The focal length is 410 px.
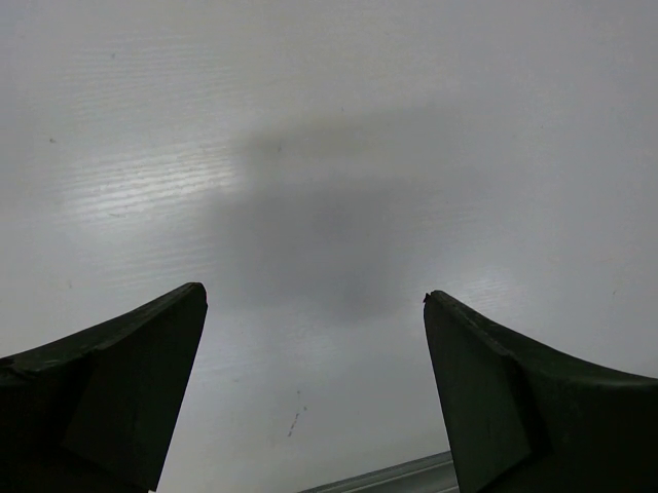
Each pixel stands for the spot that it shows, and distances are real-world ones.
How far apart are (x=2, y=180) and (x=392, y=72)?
0.257 meters

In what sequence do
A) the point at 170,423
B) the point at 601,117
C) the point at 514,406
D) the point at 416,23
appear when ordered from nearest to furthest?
1. the point at 514,406
2. the point at 170,423
3. the point at 416,23
4. the point at 601,117

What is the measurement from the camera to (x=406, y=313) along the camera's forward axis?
313mm

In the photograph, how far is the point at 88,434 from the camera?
0.262ft

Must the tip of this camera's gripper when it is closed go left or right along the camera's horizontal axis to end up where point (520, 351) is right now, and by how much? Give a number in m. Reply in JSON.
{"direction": "right", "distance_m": 0.047}

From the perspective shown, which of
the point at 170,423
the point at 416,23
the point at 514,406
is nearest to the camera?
the point at 514,406

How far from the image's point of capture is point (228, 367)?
295 millimetres

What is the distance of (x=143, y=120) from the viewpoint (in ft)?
0.829

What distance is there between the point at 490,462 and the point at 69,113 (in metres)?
0.281

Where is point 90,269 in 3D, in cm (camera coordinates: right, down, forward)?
(-15.7, 1.3, 26.4)

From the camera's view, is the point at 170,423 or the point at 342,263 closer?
the point at 170,423

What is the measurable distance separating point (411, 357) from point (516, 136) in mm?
188

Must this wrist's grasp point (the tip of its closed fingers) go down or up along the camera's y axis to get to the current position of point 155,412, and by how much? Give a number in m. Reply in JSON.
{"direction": "down", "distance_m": 0.028}

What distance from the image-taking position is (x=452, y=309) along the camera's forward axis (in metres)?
0.117

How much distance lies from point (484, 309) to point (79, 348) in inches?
11.81

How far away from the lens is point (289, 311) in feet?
0.967

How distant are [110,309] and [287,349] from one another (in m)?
0.125

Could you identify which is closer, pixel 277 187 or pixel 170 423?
pixel 170 423

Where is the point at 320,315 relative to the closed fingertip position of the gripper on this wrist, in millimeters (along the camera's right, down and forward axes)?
(0, 32, 151)

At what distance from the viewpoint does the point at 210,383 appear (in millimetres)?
295

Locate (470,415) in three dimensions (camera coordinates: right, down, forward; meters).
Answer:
(0.035, 0.042, 0.101)

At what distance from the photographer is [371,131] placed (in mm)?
280

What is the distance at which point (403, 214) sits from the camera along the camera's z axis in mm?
296

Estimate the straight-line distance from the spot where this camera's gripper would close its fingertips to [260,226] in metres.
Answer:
0.140

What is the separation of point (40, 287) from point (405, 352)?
262 millimetres

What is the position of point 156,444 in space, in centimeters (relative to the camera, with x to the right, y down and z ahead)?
(-4.8, 5.4, 11.1)

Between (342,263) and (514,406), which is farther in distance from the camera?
(342,263)
